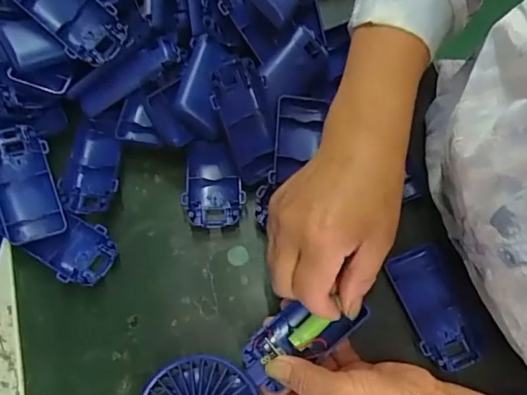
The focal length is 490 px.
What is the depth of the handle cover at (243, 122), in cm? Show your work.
Edges: (230, 61), (261, 182)
Real span ≈ 9.9 cm
Apparent span = √((261 - 230)² + (182 - 61)²) = 125 px
Depth = focal length · real span / apparent span = 490 · 9.9 / 125 = 38.8 cm
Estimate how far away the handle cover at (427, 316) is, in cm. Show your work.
Edges: (407, 251), (461, 369)
Real span ≈ 10.2 cm
Apparent span = √((461 - 407)² + (369 - 251)²) = 130 px
Depth = focal length · real span / apparent span = 490 · 10.2 / 130 = 38.4 cm
